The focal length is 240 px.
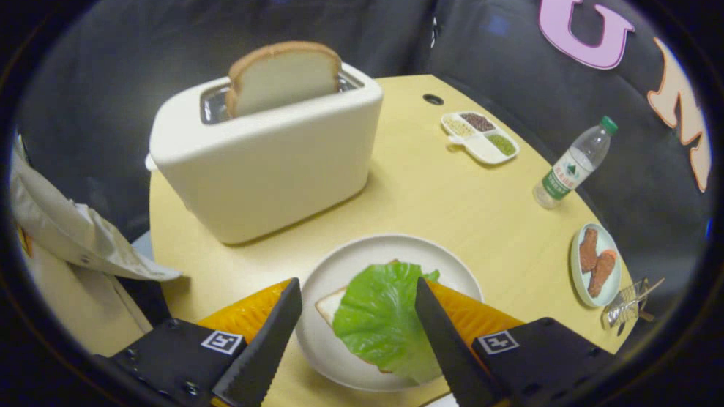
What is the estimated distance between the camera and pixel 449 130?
0.428 m

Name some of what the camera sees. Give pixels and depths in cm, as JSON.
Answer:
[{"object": "yellow wooden tabletop", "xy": [449, 212], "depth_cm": 33.7}, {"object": "round white plate", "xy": [340, 271], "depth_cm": 25.0}, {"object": "cream-white toaster", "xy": [266, 161], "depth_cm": 17.8}]

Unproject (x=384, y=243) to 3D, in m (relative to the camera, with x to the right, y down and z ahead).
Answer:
(0.025, 0.052, 0.266)

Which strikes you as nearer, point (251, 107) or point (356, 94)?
point (251, 107)

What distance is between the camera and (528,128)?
0.570 meters

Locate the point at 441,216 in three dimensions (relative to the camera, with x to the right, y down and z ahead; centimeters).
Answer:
(11.3, 2.2, 33.2)

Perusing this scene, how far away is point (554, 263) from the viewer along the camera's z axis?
297mm

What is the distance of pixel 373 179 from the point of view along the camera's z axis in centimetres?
35.7

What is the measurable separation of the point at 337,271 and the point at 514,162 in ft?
1.410

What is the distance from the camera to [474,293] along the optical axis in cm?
23.6

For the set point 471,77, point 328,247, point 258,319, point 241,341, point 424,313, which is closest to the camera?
point 241,341

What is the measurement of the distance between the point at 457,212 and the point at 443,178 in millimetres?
74

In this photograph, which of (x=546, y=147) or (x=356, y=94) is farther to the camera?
(x=546, y=147)

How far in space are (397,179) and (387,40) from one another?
0.649 m

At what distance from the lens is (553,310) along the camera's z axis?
0.811 feet

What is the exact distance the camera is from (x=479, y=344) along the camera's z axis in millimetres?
66

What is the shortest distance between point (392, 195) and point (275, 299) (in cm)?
25.6

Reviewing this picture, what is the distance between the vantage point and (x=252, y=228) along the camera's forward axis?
9.76 inches
